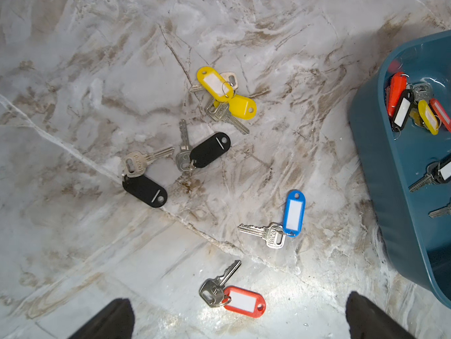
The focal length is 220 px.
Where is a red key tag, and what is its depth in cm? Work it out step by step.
Location: (247, 303)
Endpoints: (229, 297), (265, 308)
Apparent size = sqrt((265 - 229)**2 + (308 - 297)**2) = 38 px
Physical size ~ 4.1 cm
Distance = focal length * physical size / apparent size = 220 * 4.1 / 38 = 23.7 cm
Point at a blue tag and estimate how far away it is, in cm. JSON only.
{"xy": [295, 202], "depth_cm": 25.0}
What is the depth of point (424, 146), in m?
0.28
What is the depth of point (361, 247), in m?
0.26
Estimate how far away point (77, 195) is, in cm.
22.8
